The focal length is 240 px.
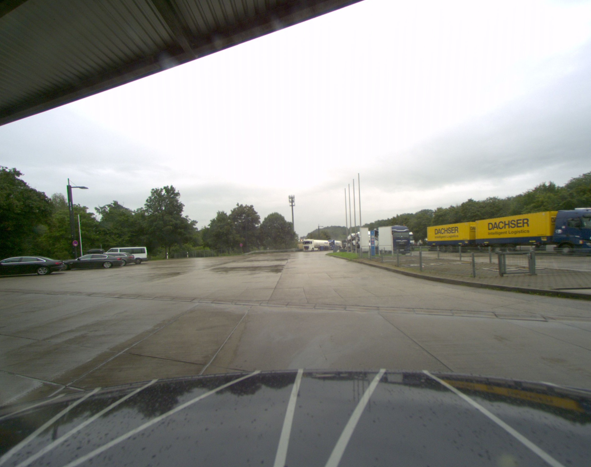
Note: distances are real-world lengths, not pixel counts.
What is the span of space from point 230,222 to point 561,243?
51.7 metres

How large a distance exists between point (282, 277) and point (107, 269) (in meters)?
19.3

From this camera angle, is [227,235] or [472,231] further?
[227,235]

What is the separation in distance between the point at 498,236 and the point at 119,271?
121 ft

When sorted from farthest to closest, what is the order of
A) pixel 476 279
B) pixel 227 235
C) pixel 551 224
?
pixel 227 235 → pixel 551 224 → pixel 476 279

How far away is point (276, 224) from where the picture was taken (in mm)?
64745

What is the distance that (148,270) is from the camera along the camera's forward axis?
19935 millimetres

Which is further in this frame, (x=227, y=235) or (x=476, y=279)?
(x=227, y=235)

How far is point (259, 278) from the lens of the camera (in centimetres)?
1253

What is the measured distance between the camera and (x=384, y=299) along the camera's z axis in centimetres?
703

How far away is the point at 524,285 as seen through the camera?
7.46m

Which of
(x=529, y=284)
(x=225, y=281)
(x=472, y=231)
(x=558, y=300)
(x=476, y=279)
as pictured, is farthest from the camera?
(x=472, y=231)

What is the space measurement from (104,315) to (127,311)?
1.65 ft

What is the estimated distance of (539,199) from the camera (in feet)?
121

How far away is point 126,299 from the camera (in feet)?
27.2

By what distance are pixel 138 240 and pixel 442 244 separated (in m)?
48.8

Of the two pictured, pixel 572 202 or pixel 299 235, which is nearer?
pixel 572 202

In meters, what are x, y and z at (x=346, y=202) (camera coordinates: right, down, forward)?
(7.78, -4.67, 36.69)

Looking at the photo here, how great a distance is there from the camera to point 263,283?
10.9 m

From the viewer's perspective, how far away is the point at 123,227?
134 feet

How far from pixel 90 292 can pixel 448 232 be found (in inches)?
1488

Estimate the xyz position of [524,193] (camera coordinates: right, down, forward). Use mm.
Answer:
(39531, -6799, 41312)

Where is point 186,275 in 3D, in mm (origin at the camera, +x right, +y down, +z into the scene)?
(-6693, 2608, 14975)
